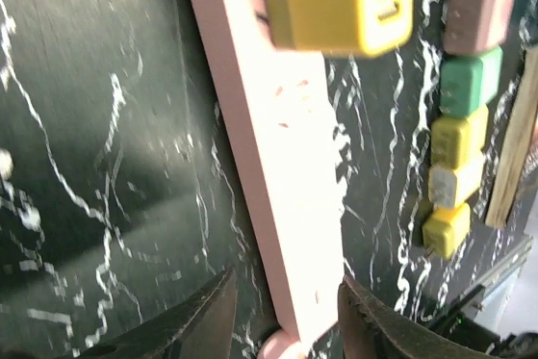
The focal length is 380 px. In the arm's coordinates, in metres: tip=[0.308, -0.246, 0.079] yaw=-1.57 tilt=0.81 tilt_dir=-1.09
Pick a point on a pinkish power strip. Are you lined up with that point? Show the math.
Pinkish power strip: pixel (271, 89)
Where the gripper would land if lowered straight down: (202, 221)
Error right in the image ≈ 0.024 m
Error up in the image ≈ 0.064 m
Image right, in the arm's axes = (cos(yaw), sin(yaw)) = (cos(-1.57), sin(-1.57)) = (0.001, -1.000)
Image up, in the arm's axes = (-sin(yaw), cos(yaw)) = (1.000, 0.001)
Move = error right * image right + error up * image up = 0.024 * (0.001, -1.000) + 0.064 * (1.000, 0.001) = (0.064, -0.024) m
Goal = tip + move = (0.308, -0.246) + (0.064, -0.024) = (0.372, -0.270) m
Length of the move = sqrt(0.064^2 + (-0.024)^2) = 0.068 m
Lined up (within 0.02 m)? 0.068 >= 0.02, so no
